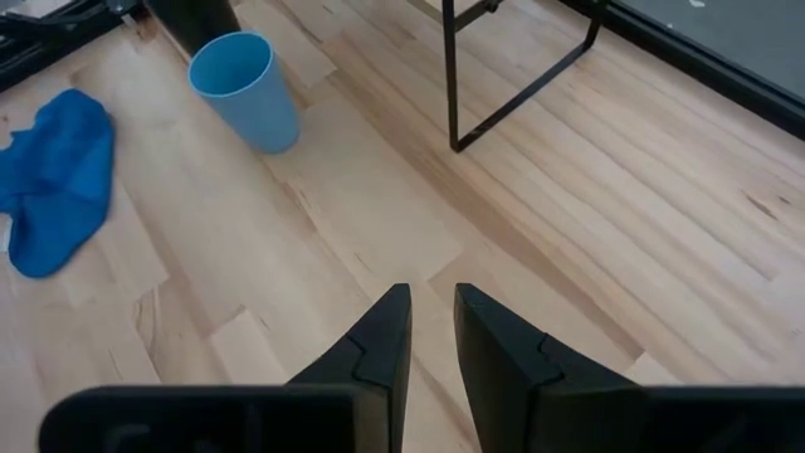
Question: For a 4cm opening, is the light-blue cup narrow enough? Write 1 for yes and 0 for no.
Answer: 0

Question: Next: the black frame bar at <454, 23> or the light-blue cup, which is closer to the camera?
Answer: the black frame bar

